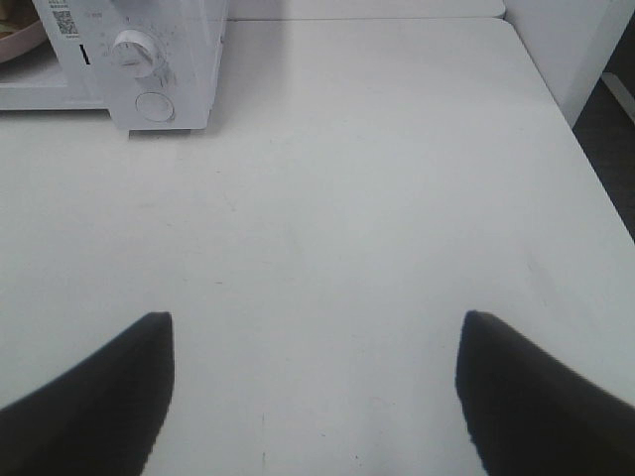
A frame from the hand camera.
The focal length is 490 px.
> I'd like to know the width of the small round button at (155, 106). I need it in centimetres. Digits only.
4
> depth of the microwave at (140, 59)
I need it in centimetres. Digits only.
43
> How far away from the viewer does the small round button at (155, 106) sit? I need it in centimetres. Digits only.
49
